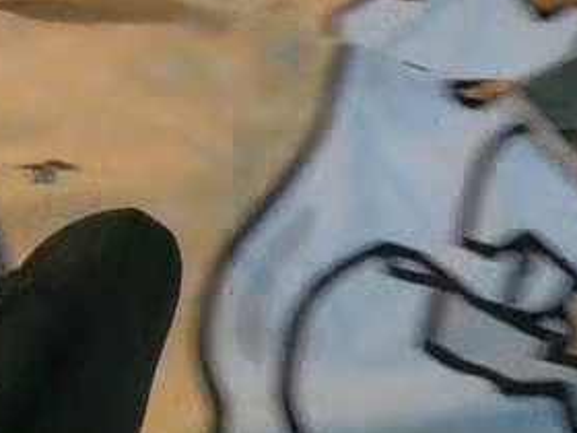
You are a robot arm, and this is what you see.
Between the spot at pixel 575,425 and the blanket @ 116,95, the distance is 8.3 inches.
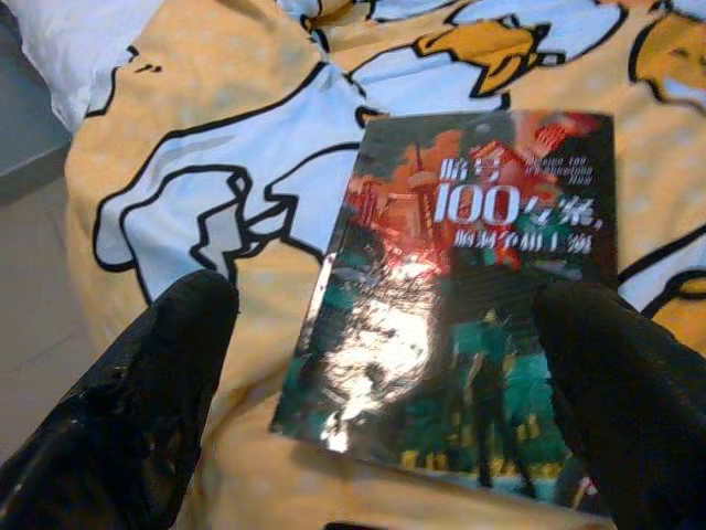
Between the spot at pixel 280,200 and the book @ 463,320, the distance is 5.4 inches.
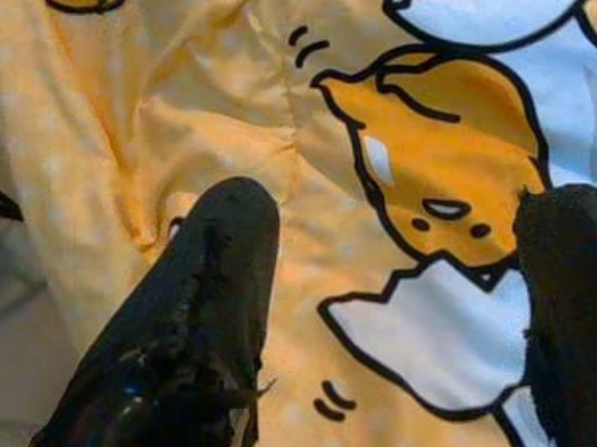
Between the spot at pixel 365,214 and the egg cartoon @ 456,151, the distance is 2.5 inches.
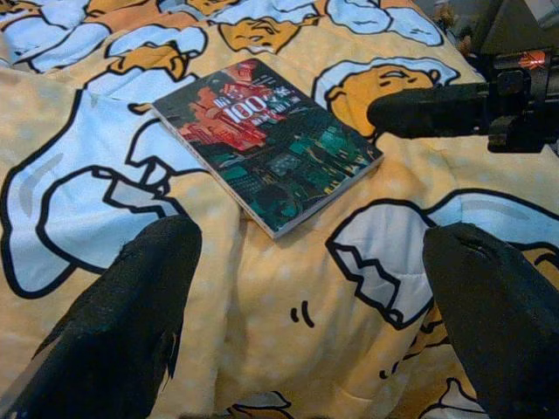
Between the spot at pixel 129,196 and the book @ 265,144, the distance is 5.3 inches.
